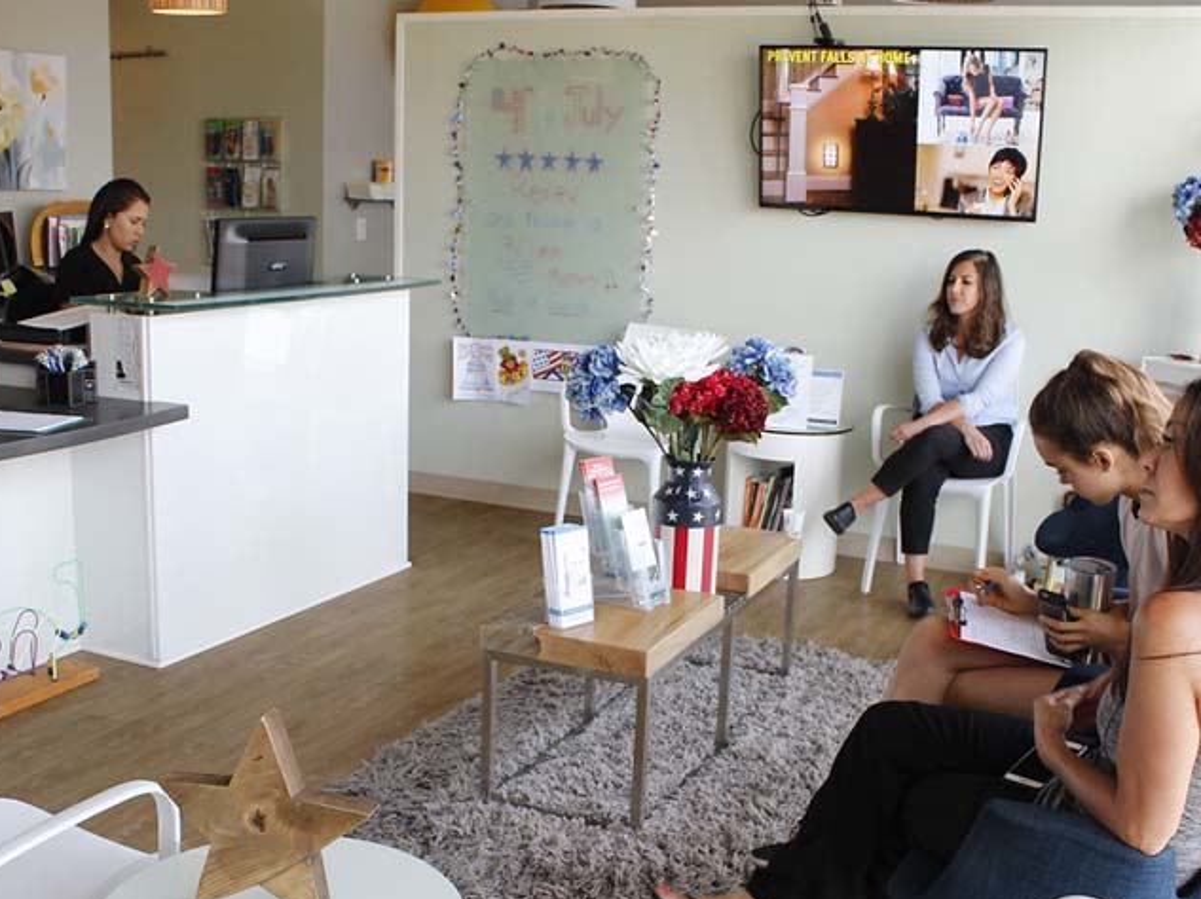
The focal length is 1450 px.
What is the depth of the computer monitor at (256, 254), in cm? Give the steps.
Edge pixels: (211, 254), (315, 254)
Actual span ≈ 32.5 cm
Apparent span = 315 − 211 = 104 px
Distance from the camera = focal length × actual span ÷ apparent span = 1450 × 32.5 ÷ 104 = 453.1 cm
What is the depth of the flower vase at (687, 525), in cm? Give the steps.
Edge pixels: (687, 461), (687, 591)
Actual span ≈ 32.1 cm
Apparent span = 591 − 461 = 130 px
Distance from the camera = focal length × actual span ÷ apparent span = 1450 × 32.1 ÷ 130 = 358.0 cm
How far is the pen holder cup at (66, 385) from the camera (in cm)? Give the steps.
Edge pixels: (37, 387), (95, 387)
Actual span ≈ 16.4 cm
Apparent span = 95 − 37 = 58 px
Distance from the camera = focal length × actual span ÷ apparent span = 1450 × 16.4 ÷ 58 = 410.0 cm
